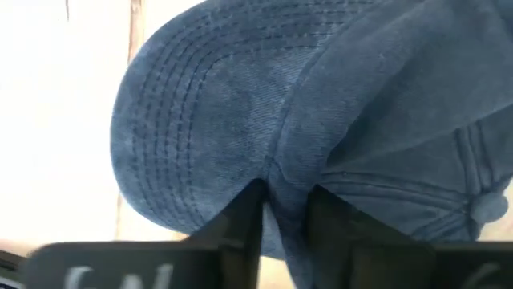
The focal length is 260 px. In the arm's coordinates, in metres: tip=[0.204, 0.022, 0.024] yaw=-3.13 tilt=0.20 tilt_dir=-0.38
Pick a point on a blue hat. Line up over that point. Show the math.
Blue hat: at (280, 189)
Where the gripper would land: (282, 192)
Offset right in the image ≈ 0.000 m
Offset up in the image ≈ 0.008 m
Image right, in the arm's axes = (cos(yaw), sin(yaw)) = (cos(-3.13), sin(-3.13)) = (-1.000, -0.012)
Image up, in the arm's axes = (-sin(yaw), cos(yaw)) = (0.012, -1.000)
Move = offset right · image right + offset up · image up = 0.000 · (-1.000, -0.012) + 0.008 · (0.012, -1.000) = (0.000, -0.008) m
Target = tip + move = (0.204, 0.022) + (0.000, -0.008) = (0.204, 0.014) m
Length of the move = √(0.000² + (-0.008)²) = 0.008 m
Lined up already (within 0.02 m)? 0.008 < 0.02, so yes
